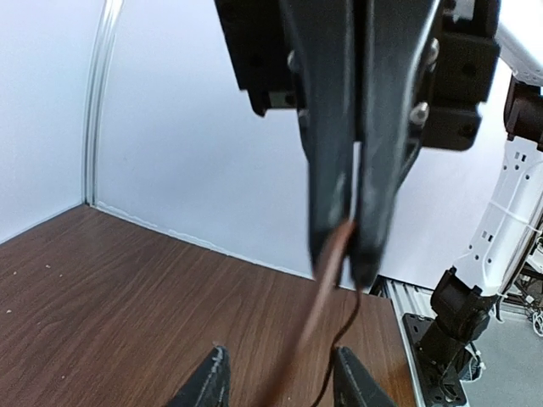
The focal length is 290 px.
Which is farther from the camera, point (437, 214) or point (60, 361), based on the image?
point (437, 214)

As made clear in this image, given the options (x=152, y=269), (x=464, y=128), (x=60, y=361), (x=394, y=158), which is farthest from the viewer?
(x=152, y=269)

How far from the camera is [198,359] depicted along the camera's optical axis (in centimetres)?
29.7

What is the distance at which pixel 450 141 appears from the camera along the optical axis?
3.76 inches

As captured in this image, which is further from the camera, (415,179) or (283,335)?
(415,179)

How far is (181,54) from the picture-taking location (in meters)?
0.48

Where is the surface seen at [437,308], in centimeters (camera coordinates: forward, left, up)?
(33.6, -21.8, -13.2)

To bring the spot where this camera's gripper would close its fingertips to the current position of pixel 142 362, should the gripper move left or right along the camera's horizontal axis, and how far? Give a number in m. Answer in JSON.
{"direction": "left", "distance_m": 0.156}

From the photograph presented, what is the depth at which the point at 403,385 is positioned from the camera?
31.2cm

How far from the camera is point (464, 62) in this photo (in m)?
0.07

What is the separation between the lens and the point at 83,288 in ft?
1.10

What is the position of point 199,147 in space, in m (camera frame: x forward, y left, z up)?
(0.539, 0.155, 0.128)

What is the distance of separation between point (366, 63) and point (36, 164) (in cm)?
62.8

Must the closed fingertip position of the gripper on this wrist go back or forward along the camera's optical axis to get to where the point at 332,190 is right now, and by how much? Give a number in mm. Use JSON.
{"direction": "back", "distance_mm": 50}

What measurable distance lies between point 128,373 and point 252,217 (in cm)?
37.8

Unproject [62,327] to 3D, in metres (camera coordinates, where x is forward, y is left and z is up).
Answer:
(0.264, 0.268, -0.143)

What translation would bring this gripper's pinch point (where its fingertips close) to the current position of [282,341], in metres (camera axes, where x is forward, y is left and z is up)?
(0.266, -0.004, -0.121)

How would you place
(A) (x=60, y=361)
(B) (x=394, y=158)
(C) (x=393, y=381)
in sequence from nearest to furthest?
(B) (x=394, y=158) → (A) (x=60, y=361) → (C) (x=393, y=381)

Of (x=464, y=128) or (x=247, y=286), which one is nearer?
(x=464, y=128)

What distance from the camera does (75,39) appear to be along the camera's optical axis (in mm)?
412

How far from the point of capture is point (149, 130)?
542 mm

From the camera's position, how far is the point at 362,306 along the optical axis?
47.0 centimetres

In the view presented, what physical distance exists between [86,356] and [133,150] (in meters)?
0.45

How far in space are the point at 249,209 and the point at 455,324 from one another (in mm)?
416

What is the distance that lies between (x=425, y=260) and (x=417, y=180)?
179 millimetres

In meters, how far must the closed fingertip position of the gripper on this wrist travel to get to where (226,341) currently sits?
0.28

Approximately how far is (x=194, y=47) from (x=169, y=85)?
0.09 meters
